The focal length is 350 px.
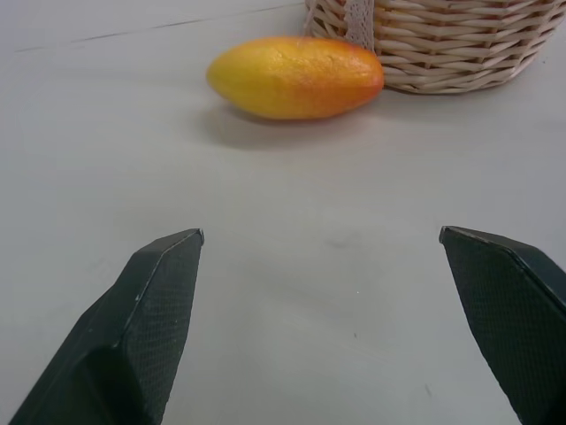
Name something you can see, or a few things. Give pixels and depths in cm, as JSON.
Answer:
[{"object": "mango", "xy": [295, 76], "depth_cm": 20.5}]

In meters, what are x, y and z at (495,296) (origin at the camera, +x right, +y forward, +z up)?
(0.047, 0.076, -0.018)

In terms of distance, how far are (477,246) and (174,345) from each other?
74mm

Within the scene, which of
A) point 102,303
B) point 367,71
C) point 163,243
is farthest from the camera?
point 367,71

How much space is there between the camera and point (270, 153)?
20.8 cm

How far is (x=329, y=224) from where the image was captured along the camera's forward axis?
17.5 cm

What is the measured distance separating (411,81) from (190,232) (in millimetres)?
216

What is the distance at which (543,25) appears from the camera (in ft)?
0.704

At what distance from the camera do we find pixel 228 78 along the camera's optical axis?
21.5 centimetres

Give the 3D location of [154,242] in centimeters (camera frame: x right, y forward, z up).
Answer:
(-3.2, 8.7, -0.7)

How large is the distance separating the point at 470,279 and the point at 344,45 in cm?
17.7

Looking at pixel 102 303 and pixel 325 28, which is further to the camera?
pixel 325 28

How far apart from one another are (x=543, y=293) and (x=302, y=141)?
16.6 centimetres

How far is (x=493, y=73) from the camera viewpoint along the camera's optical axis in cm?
23.9

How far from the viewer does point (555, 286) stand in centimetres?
6.3

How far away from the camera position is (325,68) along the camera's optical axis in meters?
0.207

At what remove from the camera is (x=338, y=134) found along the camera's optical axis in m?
0.217

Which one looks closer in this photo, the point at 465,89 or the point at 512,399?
the point at 512,399
